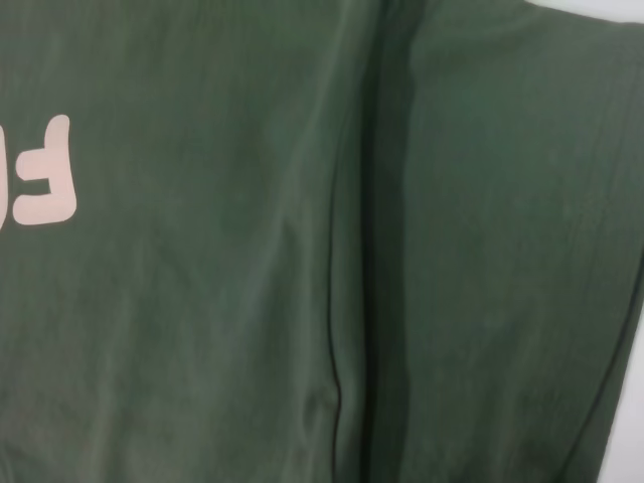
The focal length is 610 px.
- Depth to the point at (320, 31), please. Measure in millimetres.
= 237
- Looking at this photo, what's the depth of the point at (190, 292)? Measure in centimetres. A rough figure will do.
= 24
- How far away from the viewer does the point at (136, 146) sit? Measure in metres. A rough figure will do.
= 0.26
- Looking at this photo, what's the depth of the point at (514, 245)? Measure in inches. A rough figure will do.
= 8
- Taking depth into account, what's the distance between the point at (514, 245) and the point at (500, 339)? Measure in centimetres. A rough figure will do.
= 3
